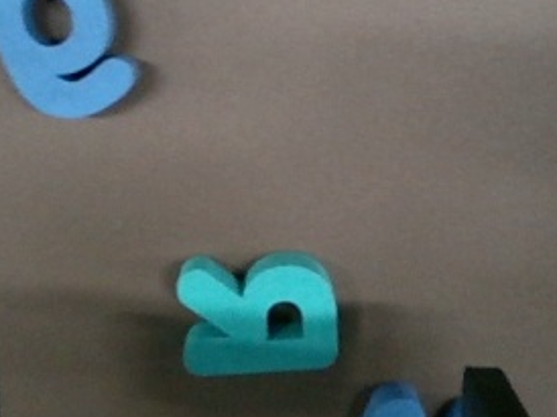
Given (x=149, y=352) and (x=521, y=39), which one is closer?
(x=521, y=39)

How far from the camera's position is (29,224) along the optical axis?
17.1 cm

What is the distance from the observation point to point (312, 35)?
15.9 cm

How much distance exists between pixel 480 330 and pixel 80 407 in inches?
3.64

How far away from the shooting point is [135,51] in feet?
0.52

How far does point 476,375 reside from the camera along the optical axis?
5.83 inches

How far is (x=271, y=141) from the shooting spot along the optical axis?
0.545ft

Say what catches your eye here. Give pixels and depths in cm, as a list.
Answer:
- teal letter [259,312]: 17.2 cm

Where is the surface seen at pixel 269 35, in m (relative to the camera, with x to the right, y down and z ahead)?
(-0.002, -0.035, 0.159)

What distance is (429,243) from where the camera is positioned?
17.5 cm

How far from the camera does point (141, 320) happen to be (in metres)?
0.18

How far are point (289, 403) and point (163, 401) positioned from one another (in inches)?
1.13

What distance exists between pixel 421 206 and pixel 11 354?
9.7cm

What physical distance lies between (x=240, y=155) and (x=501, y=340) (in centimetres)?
7.3

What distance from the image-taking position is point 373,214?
0.17 m

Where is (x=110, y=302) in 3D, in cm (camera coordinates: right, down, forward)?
(-3.7, 2.0, 17.7)

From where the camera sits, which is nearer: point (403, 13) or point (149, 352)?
point (403, 13)
